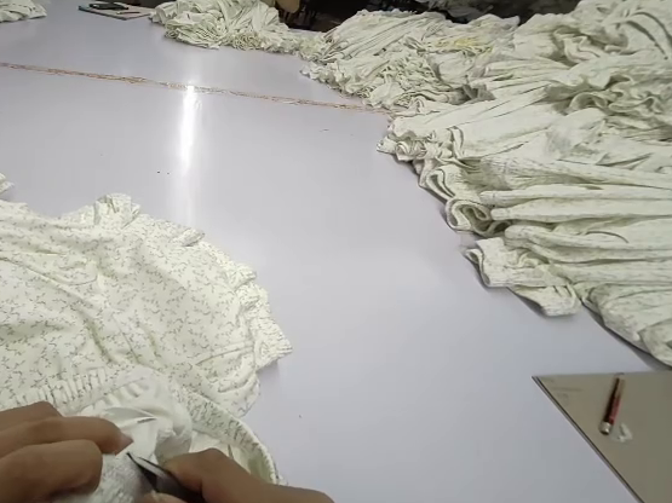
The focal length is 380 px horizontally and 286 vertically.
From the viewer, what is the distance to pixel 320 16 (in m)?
4.487

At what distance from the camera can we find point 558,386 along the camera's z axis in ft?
1.846

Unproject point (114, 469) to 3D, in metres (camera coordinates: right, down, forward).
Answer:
(-0.084, 0.114, 0.140)

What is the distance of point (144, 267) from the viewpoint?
0.313 meters

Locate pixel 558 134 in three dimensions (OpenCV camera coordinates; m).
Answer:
(0.343, -0.265, 0.793)

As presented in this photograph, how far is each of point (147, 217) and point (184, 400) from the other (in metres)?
0.262

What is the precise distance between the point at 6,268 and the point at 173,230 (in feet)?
0.634

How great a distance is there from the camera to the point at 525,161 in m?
0.729

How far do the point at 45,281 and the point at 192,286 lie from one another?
0.400 ft

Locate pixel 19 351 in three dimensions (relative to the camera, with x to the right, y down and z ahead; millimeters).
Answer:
(-217, 101, 221)

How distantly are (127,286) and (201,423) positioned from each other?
148mm

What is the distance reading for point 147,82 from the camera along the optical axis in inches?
31.75

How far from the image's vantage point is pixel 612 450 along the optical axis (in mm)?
524

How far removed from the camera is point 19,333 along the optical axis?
8.68 inches

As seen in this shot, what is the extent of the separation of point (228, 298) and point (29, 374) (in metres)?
0.167

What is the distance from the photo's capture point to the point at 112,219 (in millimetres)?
366

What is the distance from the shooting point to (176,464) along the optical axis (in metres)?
0.158

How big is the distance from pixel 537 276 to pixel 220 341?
0.504 meters
